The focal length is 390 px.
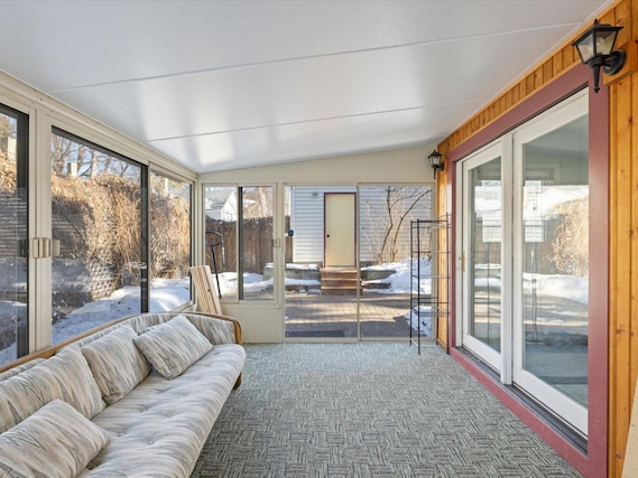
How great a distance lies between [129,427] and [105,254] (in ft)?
5.22

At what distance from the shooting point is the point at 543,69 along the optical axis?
2.65 metres

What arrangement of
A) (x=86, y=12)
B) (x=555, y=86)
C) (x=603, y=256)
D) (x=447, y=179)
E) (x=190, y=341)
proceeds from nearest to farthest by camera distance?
1. (x=86, y=12)
2. (x=603, y=256)
3. (x=555, y=86)
4. (x=190, y=341)
5. (x=447, y=179)

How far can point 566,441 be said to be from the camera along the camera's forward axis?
237cm

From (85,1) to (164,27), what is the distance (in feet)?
1.03

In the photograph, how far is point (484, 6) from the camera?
1871 mm

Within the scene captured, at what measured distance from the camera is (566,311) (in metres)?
2.62

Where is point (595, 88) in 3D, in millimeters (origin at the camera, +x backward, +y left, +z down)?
(-1930, -1372, -744)

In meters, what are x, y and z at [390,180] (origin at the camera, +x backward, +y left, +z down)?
(-5.07, -0.94, -0.76)

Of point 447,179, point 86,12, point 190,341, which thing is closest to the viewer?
point 86,12

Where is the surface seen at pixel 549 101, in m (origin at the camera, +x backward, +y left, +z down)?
(-2.59, -1.54, -0.92)

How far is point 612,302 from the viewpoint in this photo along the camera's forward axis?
6.58 feet

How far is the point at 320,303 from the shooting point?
5340 millimetres

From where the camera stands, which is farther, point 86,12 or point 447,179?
point 447,179

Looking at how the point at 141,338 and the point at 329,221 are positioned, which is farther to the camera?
the point at 329,221

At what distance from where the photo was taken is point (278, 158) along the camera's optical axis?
4.77 m

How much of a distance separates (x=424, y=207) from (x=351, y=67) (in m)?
3.06

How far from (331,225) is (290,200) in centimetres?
64

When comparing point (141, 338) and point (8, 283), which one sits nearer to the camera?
point (8, 283)

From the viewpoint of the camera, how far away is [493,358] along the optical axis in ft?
11.9

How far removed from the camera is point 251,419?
2.90m

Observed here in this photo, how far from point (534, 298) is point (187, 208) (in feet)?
13.2

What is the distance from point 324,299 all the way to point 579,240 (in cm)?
338
